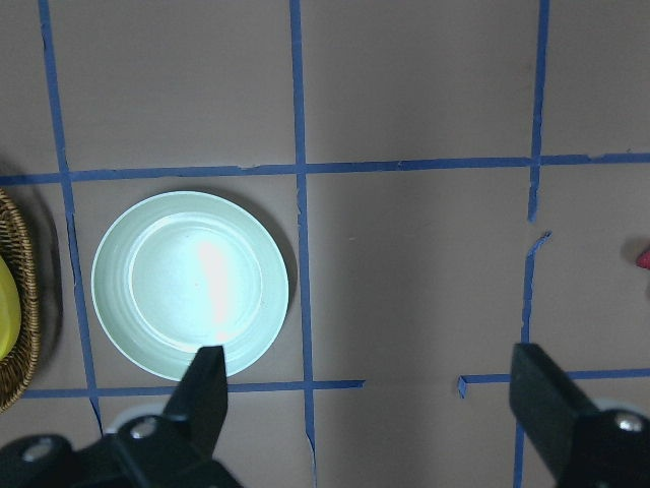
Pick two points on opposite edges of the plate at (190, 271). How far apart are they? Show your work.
Physical size ≈ 19.8 cm
Edge pixels: (91, 292), (287, 276)
Apparent size = √((287 − 91)² + (292 − 276)²) = 197 px
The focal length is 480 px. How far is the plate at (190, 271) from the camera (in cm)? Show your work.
Distance = focal length × physical size / apparent size = 480 × 19.8 / 197 = 48.2 cm
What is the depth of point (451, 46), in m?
0.460
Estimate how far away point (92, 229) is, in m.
0.490
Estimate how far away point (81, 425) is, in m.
0.533
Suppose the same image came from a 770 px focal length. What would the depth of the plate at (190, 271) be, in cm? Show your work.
Distance = focal length × physical size / apparent size = 770 × 19.8 / 197 = 77.4 cm
